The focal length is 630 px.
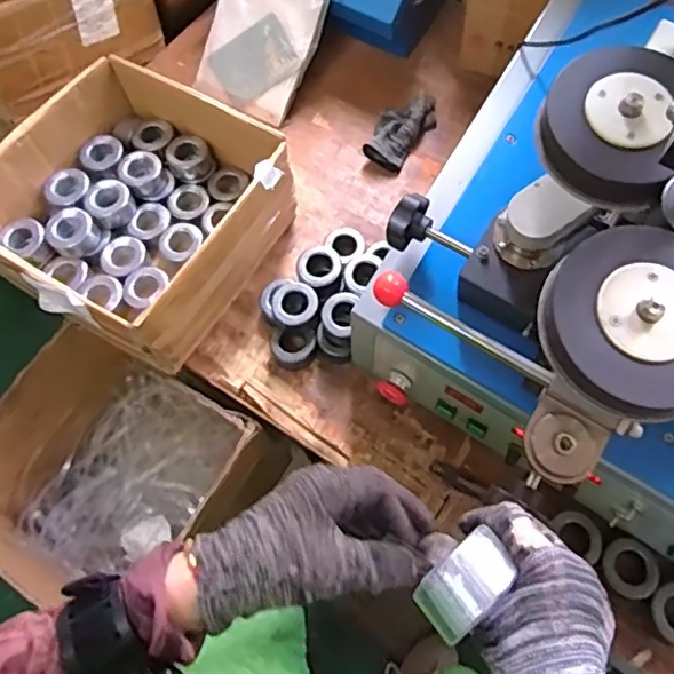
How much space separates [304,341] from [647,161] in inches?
20.25

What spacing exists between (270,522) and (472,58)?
0.850 metres

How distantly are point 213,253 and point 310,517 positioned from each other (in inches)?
18.67

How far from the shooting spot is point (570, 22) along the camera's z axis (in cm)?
74.3

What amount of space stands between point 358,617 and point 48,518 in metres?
0.628

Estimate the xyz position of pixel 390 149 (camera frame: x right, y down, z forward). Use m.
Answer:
(0.087, -0.305, 0.978)

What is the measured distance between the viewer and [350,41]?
1048 mm

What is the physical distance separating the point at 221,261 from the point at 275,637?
44.2 cm

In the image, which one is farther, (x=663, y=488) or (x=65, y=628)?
(x=663, y=488)

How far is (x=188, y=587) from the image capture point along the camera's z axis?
0.372 meters

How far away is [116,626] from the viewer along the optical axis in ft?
1.228

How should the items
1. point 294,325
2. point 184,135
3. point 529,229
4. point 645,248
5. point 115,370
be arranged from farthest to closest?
1. point 115,370
2. point 184,135
3. point 294,325
4. point 529,229
5. point 645,248

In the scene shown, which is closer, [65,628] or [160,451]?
[65,628]

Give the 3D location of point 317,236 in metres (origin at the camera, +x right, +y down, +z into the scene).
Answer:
(-0.028, -0.159, 0.957)

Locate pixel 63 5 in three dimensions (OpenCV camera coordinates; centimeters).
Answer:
(-41.9, -51.0, 92.2)

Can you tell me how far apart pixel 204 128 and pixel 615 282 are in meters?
0.722

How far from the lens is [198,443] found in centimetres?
107.0

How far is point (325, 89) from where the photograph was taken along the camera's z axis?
102.4cm

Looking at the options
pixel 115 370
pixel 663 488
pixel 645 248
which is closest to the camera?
pixel 645 248

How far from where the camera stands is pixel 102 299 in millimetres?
918

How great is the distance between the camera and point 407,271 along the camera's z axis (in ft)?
2.331

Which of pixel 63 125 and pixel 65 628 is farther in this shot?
pixel 63 125

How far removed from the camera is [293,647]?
0.864m
